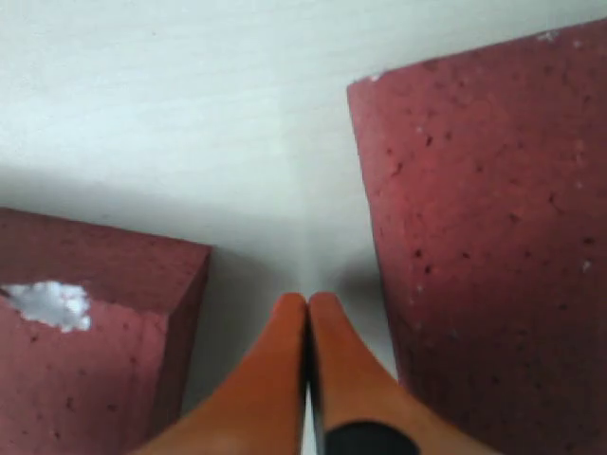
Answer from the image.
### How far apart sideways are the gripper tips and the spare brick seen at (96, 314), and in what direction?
left 44 mm

